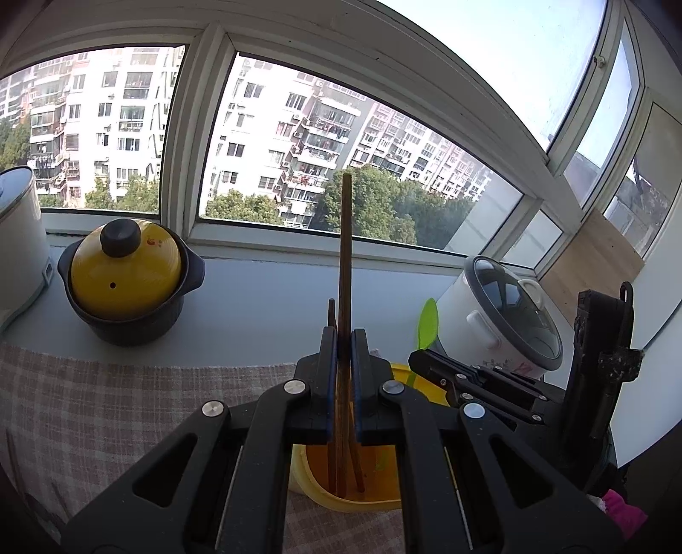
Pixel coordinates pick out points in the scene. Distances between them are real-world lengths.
From the spot at pixel x=371, y=208 to the spot at pixel x=248, y=411 it is 50.1 centimeters.
Between the spot at pixel x=371, y=208 and the spot at pixel x=248, y=411, the one more in the foreground is the spot at pixel x=248, y=411.
The spot at pixel x=366, y=255 has a depth from the camera of 56.2 centimeters.
Measured in 3D, the distance from the spot at pixel x=152, y=132 to the spot at pixel x=366, y=255 is 47.1 centimeters.
Between the spot at pixel x=262, y=219 and the spot at pixel x=152, y=132, the one that comes first in depth is the spot at pixel x=152, y=132.
From the viewpoint of this photo, the spot at pixel x=150, y=89 is 22.2 centimeters away.
The range from the camera to the spot at pixel x=235, y=352 is 29.5 centimeters.
Going straight from the spot at pixel x=150, y=89 to the spot at pixel x=235, y=352 covers 38.1 centimeters.
